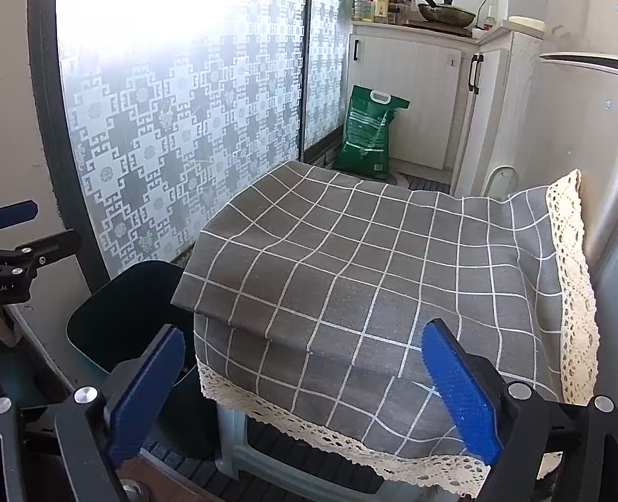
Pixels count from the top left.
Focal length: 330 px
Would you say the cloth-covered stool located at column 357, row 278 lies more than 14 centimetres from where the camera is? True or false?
True
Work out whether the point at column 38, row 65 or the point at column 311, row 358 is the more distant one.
The point at column 38, row 65
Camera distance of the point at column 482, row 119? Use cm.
Roughly 67.4 centimetres
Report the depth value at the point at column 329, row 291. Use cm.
Roughly 24.2 centimetres
